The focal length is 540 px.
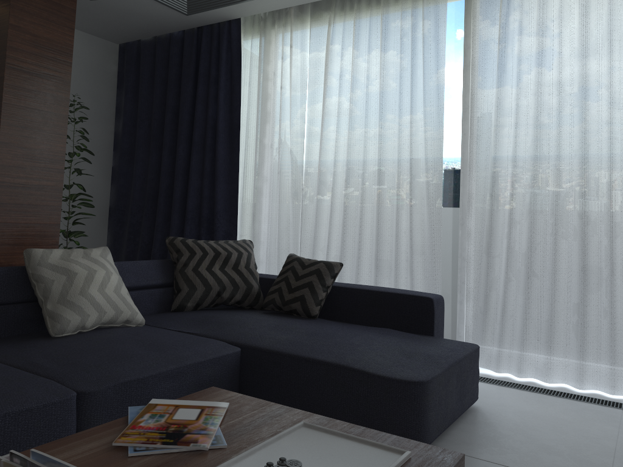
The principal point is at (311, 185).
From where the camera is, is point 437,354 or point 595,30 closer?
point 437,354

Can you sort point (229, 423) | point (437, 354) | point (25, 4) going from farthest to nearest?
point (25, 4) → point (437, 354) → point (229, 423)

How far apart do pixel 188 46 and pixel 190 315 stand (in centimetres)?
273

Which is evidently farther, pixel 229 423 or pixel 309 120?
pixel 309 120

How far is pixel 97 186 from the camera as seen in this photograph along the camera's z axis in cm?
514

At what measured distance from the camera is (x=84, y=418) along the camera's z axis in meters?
1.76

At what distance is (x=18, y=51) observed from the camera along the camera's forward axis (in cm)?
346

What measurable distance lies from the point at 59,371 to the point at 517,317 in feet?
8.23

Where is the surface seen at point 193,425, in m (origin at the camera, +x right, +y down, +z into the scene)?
(-0.29, 0.60, 1.34)

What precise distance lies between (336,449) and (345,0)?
348 cm

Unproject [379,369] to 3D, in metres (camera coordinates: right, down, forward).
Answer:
(0.27, 0.74, 2.16)

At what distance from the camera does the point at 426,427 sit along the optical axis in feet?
6.72

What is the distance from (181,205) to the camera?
4.74m

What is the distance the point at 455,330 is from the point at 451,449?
4.83 ft

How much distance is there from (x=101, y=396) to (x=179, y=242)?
5.19ft

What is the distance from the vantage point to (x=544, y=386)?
10.0 ft

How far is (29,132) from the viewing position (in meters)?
3.52

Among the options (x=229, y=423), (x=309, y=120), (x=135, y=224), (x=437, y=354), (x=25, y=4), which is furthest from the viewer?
(x=135, y=224)

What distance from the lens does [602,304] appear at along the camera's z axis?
2992 mm

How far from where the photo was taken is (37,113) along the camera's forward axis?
357 centimetres

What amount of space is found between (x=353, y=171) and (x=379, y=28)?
3.53 ft

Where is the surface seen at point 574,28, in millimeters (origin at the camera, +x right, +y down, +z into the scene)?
(1566, -933, 3199)
